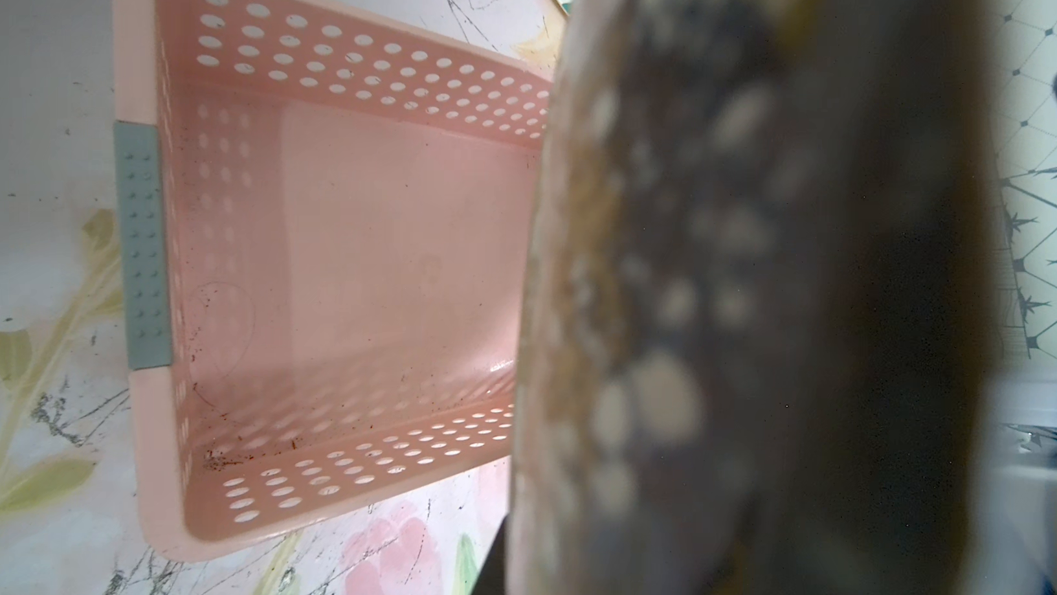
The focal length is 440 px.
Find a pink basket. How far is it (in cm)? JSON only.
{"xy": [350, 136], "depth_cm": 27.5}
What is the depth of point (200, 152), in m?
0.225
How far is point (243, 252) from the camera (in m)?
0.233
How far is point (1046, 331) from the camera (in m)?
0.588
